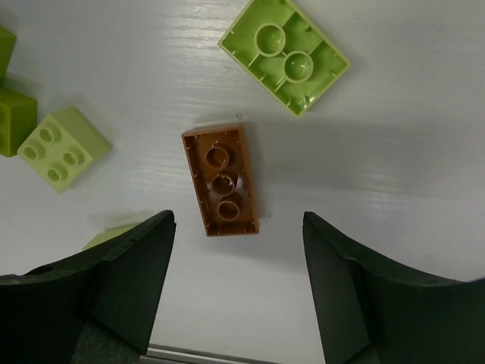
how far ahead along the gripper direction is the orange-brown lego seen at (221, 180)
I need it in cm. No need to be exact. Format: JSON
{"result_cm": 3}
